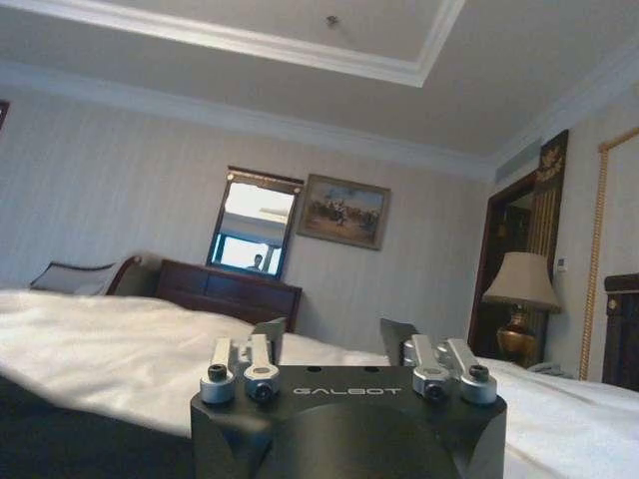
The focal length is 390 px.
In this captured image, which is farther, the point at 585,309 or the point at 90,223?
the point at 90,223

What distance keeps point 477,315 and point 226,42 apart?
9.989ft

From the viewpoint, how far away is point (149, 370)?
0.533m

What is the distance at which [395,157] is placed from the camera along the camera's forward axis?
12.465 ft

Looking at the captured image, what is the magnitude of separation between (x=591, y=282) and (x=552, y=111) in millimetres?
1388

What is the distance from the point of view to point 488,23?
220.1 centimetres

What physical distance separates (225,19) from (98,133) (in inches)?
74.16

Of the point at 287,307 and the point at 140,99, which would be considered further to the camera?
the point at 140,99

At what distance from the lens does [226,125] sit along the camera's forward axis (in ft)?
12.578

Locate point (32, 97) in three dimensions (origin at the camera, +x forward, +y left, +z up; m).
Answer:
(3.858, 2.811, 1.448)

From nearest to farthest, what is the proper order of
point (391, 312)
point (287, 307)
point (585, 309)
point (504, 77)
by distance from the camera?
point (585, 309), point (504, 77), point (287, 307), point (391, 312)

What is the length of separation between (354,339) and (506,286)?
157.0 cm

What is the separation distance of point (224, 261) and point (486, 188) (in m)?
2.585

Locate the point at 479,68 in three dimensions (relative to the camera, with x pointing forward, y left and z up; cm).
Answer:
(256.9, -108.8, 115.3)

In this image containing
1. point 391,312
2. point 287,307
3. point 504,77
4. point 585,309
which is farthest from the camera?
point 391,312

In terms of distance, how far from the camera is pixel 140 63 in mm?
3357

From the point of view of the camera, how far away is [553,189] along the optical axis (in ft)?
8.525

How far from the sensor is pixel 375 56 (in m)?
2.830

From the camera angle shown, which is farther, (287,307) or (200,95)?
(200,95)

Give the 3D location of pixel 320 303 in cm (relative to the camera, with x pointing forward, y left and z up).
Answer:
(356.9, -5.4, -55.8)

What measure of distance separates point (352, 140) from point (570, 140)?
1853 millimetres

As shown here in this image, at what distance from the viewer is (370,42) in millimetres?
2700

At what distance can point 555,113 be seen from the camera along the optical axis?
2779 mm
